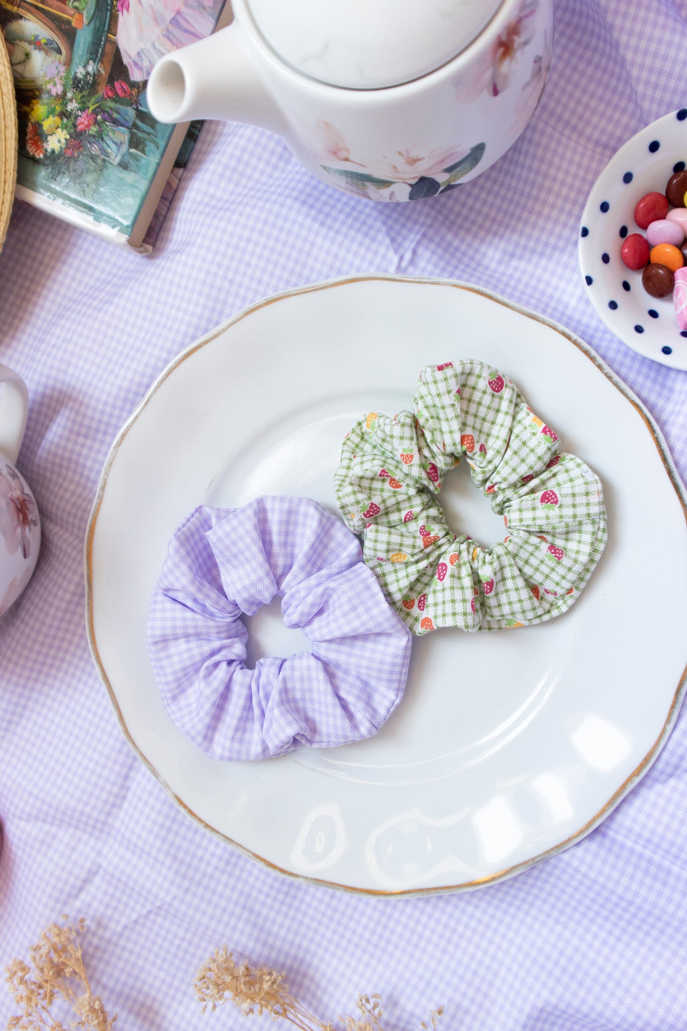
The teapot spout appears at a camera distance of 319 millimeters.
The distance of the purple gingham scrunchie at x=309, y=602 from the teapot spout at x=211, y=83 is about 198 millimeters.
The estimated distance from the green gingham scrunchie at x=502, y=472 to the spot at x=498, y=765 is 125 millimeters.
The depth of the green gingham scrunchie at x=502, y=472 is 402 millimeters.
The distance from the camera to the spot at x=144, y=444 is 430 millimeters.
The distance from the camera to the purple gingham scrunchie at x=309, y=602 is 407 millimeters.
